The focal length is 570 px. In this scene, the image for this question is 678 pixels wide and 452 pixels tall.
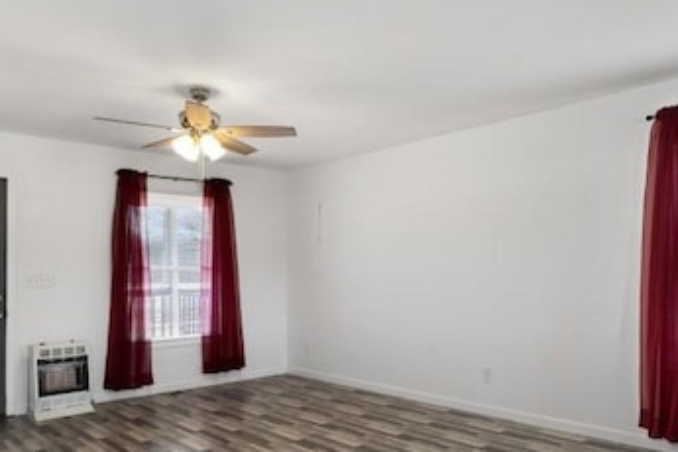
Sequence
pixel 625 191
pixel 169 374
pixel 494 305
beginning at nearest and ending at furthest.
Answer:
pixel 625 191 → pixel 494 305 → pixel 169 374

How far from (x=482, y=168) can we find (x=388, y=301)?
172cm

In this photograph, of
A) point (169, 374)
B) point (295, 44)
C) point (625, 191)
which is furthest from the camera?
point (169, 374)

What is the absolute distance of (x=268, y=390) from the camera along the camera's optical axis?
6.12m

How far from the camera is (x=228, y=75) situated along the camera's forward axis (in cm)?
387

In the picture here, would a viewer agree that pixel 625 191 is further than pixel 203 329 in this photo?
No

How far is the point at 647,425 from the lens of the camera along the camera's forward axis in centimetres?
374

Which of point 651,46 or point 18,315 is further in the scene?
point 18,315

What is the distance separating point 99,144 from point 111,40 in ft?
9.03

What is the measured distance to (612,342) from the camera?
4.13 meters

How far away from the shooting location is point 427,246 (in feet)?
18.3

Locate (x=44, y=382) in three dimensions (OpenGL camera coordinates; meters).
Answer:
(-2.68, -1.44, -5.07)

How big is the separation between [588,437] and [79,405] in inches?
175

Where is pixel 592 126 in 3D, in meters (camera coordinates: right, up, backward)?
(1.94, 0.73, -4.40)

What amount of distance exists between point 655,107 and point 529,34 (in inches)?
57.2

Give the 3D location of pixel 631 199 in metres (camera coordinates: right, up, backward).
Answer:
(2.14, 0.17, -4.14)

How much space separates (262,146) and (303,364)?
9.05 ft

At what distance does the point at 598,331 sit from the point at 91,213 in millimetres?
4791

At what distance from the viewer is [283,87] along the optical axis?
162 inches

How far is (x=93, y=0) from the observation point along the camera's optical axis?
2.88m

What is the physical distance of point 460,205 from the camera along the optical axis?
17.3 ft

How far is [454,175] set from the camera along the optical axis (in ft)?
17.6

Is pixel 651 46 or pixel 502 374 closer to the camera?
pixel 651 46
